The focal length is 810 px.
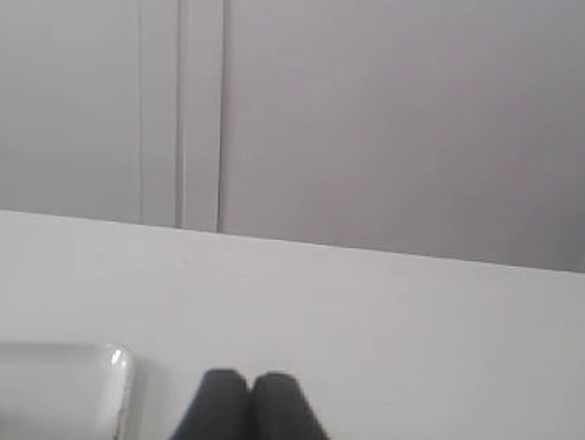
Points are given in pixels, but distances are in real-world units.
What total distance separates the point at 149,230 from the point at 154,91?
47.3cm

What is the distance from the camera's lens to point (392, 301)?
26.40 inches

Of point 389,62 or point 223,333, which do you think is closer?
point 223,333

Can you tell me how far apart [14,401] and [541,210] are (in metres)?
0.859

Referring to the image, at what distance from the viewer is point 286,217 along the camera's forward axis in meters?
1.244

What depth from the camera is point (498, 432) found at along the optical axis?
0.524 metres

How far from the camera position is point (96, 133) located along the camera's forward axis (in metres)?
1.236

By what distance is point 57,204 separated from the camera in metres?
1.297

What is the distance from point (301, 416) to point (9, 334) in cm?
53.4

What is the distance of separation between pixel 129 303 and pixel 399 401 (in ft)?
0.748

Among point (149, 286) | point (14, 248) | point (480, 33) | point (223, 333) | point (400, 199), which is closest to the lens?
point (223, 333)

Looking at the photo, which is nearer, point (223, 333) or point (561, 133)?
point (223, 333)

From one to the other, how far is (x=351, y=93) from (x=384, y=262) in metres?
0.467

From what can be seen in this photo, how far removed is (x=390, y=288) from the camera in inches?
27.22

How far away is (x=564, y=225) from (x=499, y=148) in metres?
0.149

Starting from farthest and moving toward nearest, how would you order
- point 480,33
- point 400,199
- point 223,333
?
point 400,199 > point 480,33 > point 223,333

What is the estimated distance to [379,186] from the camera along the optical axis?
3.935 feet

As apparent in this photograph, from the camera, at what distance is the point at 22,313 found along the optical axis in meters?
0.619

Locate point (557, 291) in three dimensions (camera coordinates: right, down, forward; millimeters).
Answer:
(224, 61, 707)

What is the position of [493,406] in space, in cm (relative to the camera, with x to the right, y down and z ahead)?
(13.2, 12.3, 54.9)

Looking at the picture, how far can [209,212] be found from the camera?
1.262 metres

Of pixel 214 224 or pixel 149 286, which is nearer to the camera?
pixel 149 286

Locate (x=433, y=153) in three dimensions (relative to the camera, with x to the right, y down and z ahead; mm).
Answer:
(200, -95, 1167)
